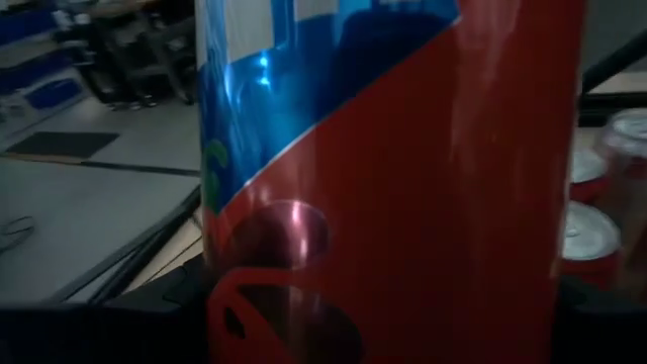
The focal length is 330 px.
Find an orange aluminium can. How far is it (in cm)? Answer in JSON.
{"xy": [387, 105], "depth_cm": 5.0}
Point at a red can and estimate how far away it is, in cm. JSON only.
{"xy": [591, 234], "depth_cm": 21.4}
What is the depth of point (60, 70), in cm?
423.3
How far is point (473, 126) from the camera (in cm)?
5.0
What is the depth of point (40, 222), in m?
2.208
